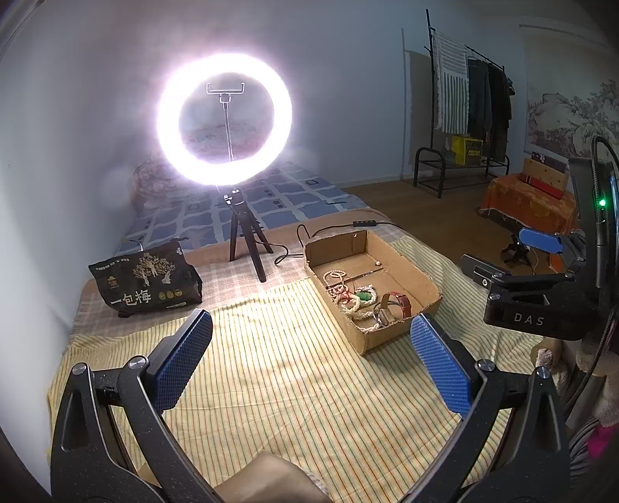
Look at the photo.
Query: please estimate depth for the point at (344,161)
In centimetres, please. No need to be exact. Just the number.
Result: 193
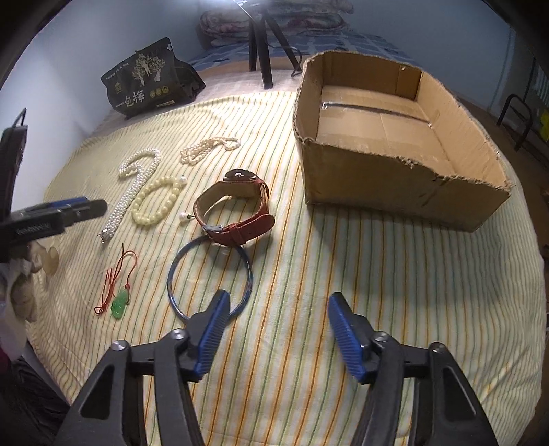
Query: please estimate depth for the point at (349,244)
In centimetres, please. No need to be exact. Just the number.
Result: 15
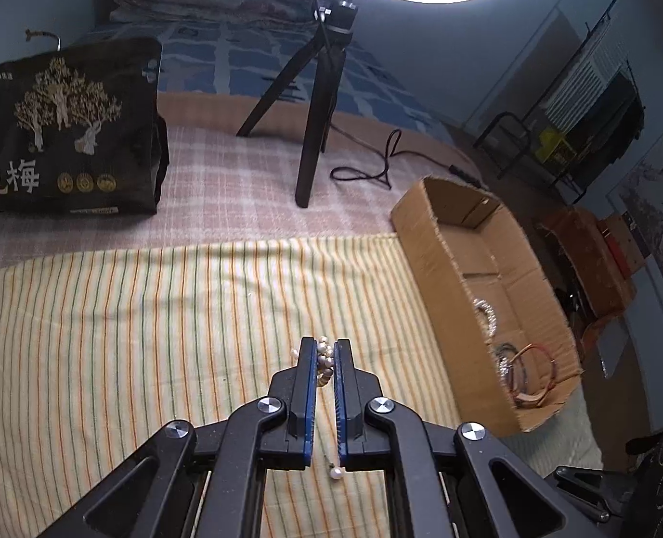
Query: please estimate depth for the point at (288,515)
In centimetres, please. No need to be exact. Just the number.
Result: 14
